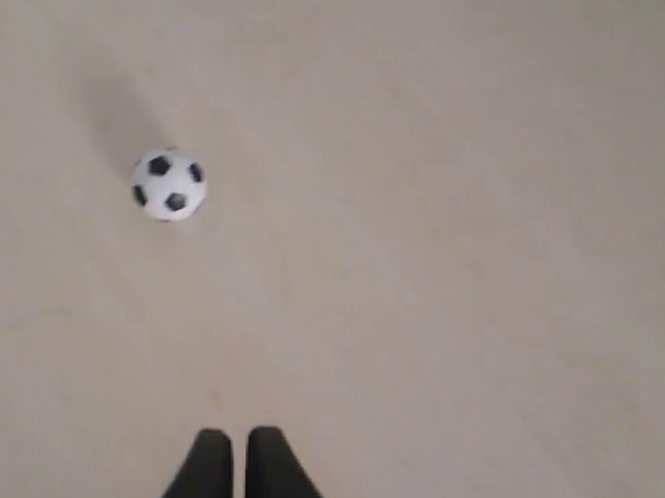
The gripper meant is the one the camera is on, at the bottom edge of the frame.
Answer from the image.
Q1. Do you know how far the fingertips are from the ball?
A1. The ball is 7.9 inches away.

